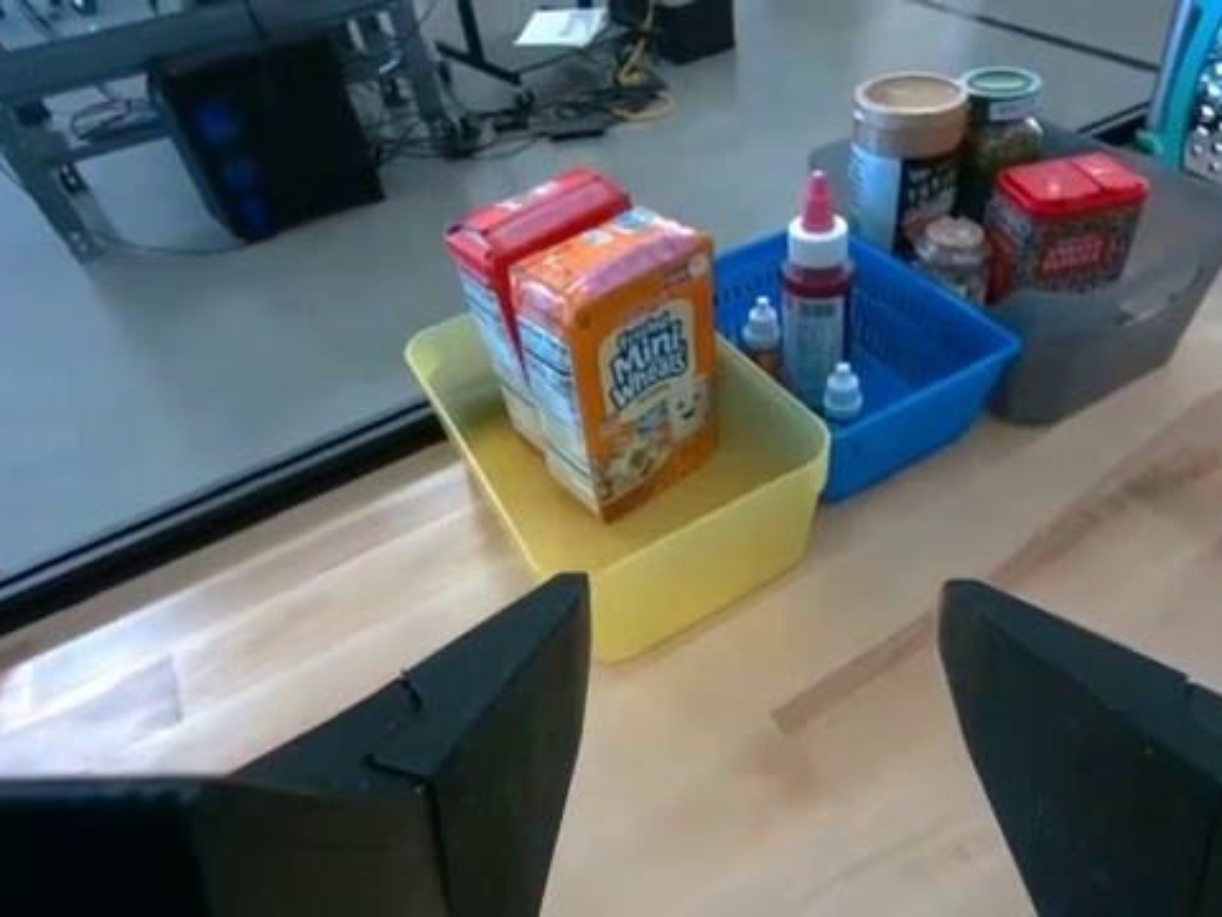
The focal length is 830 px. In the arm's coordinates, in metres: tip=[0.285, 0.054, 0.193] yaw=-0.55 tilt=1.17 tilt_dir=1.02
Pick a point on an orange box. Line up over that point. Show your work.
Orange box: at (614, 291)
Spot straight below the gripper: below the picture
Gap right in the picture ~ -0.040 m
Gap up in the picture ~ 0.203 m
Picture right, in the arm's axes = (cos(yaw), sin(yaw)) = (cos(-0.55), sin(-0.55)) = (0.853, -0.523)
Picture up, in the arm's axes = (-sin(yaw), cos(yaw)) = (0.523, 0.853)
Move = gap right * picture right + gap up * picture up = -0.040 * (0.853, -0.523) + 0.203 * (0.523, 0.853) = (0.072, 0.194) m
New position = tip + move = (0.285, 0.054) + (0.072, 0.194) = (0.357, 0.248) m
Length of the move = sqrt(0.072**2 + 0.194**2) = 0.207 m
Lined up to begin with (within 0.02 m)? 0.207 >= 0.02, so no
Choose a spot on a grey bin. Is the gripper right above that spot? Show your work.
Grey bin: at (1101, 334)
Spot straight below the gripper: below the picture
Gap right in the picture ~ 0.174 m
Gap up in the picture ~ 0.243 m
Picture right, in the arm's axes = (cos(yaw), sin(yaw)) = (cos(-0.55), sin(-0.55)) = (0.853, -0.523)
Picture up, in the arm's axes = (-sin(yaw), cos(yaw)) = (0.523, 0.853)
Move = gap right * picture right + gap up * picture up = 0.174 * (0.853, -0.523) + 0.243 * (0.523, 0.853) = (0.276, 0.116) m
New position = tip + move = (0.285, 0.054) + (0.276, 0.116) = (0.561, 0.170) m
Length of the move = sqrt(0.276**2 + 0.116**2) = 0.299 m
Lined up (within 0.02 m)? 0.299 >= 0.02, so no
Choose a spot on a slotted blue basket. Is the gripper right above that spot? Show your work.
Slotted blue basket: at (930, 355)
Spot straight below the gripper: below the picture
Gap right in the picture ~ 0.109 m
Gap up in the picture ~ 0.272 m
Picture right, in the arm's axes = (cos(yaw), sin(yaw)) = (cos(-0.55), sin(-0.55)) = (0.853, -0.523)
Picture up, in the arm's axes = (-sin(yaw), cos(yaw)) = (0.523, 0.853)
Move = gap right * picture right + gap up * picture up = 0.109 * (0.853, -0.523) + 0.272 * (0.523, 0.853) = (0.235, 0.175) m
New position = tip + move = (0.285, 0.054) + (0.235, 0.175) = (0.520, 0.229) m
Length of the move = sqrt(0.235**2 + 0.175**2) = 0.293 m
Lined up (within 0.02 m)? 0.293 >= 0.02, so no
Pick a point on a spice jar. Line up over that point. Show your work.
Spice jar: at (1004, 87)
Spot straight below the gripper: below the picture
Gap right in the picture ~ 0.155 m
Gap up in the picture ~ 0.387 m
Picture right, in the arm's axes = (cos(yaw), sin(yaw)) = (cos(-0.55), sin(-0.55)) = (0.853, -0.523)
Picture up, in the arm's axes = (-sin(yaw), cos(yaw)) = (0.523, 0.853)
Move = gap right * picture right + gap up * picture up = 0.155 * (0.853, -0.523) + 0.387 * (0.523, 0.853) = (0.335, 0.249) m
New position = tip + move = (0.285, 0.054) + (0.335, 0.249) = (0.620, 0.303) m
Length of the move = sqrt(0.335**2 + 0.249**2) = 0.417 m
Lined up to begin with (within 0.02 m)? 0.417 >= 0.02, so no
